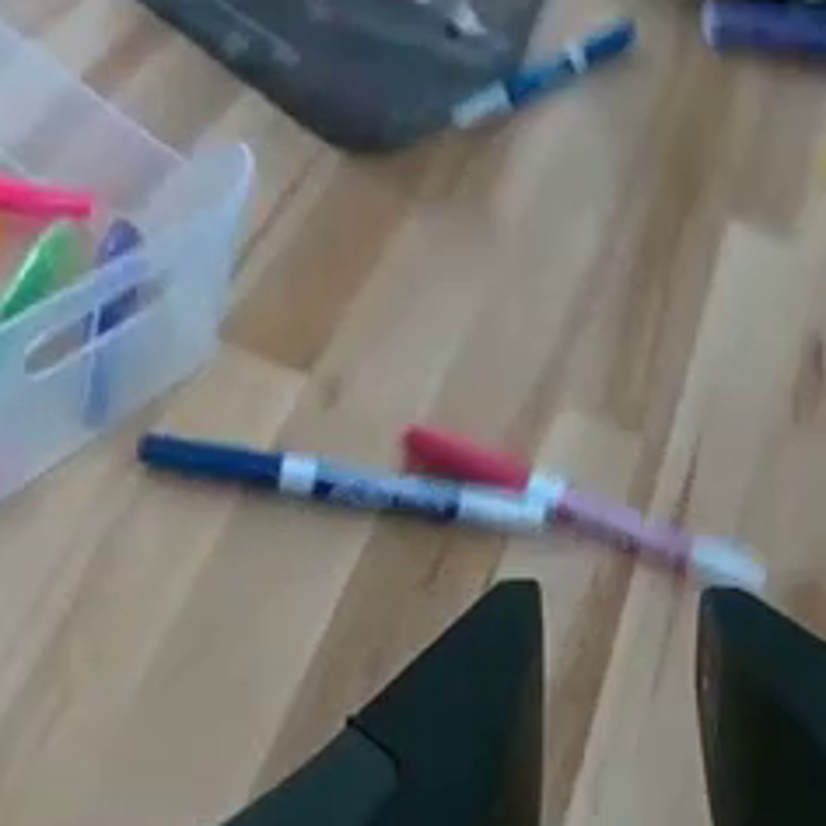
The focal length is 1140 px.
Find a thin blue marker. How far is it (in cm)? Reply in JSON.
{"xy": [383, 491], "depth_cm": 38.1}
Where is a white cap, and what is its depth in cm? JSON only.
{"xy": [719, 554], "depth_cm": 39.8}
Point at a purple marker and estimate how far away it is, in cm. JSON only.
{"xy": [743, 22], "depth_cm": 61.4}
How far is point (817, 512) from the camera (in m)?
0.430
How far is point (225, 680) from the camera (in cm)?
33.5
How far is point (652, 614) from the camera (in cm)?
38.5
